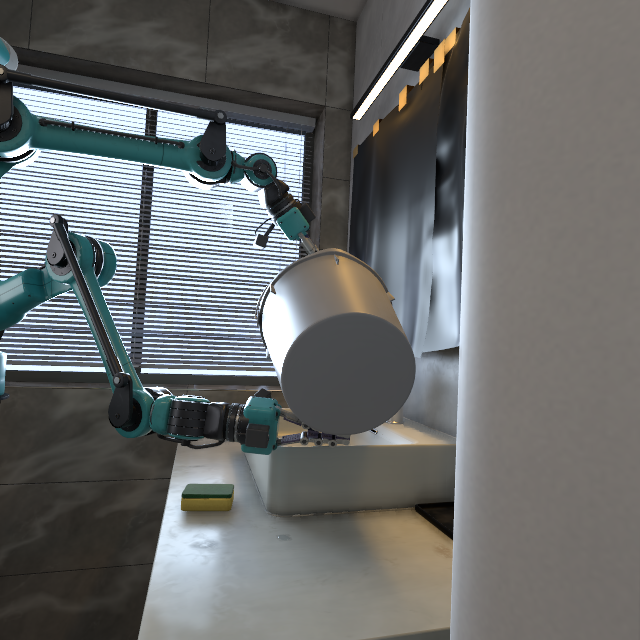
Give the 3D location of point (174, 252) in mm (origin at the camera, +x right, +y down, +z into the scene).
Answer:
(-609, -282, 1837)

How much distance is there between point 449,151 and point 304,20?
121.8 cm

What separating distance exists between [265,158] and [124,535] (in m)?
1.417

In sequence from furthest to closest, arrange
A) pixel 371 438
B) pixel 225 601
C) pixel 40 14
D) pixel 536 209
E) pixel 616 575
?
pixel 40 14 > pixel 371 438 > pixel 225 601 > pixel 536 209 > pixel 616 575

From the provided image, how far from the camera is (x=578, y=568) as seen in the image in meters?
0.208

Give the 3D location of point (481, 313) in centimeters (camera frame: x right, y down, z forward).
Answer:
(9.4, -0.4, 25.7)

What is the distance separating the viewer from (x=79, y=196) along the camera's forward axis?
174.9 centimetres

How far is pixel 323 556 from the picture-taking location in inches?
26.73

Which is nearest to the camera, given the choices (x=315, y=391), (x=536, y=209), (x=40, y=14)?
(x=536, y=209)

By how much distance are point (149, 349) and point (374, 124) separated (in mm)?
1182

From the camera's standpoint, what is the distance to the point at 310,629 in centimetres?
50.5

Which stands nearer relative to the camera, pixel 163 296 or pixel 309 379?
pixel 309 379

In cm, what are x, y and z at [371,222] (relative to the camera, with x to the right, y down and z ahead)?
(16.5, -31.2, 140.5)

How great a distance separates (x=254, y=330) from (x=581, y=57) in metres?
1.679

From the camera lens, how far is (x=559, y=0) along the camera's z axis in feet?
0.771

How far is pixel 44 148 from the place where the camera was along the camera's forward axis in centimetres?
72.0

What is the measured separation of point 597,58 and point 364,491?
80.2 centimetres

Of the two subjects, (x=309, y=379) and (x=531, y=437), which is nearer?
(x=531, y=437)

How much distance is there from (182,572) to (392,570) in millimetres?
301

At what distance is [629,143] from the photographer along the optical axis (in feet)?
0.685

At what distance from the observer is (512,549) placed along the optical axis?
0.230 meters

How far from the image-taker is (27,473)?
1.487 metres

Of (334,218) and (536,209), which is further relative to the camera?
(334,218)
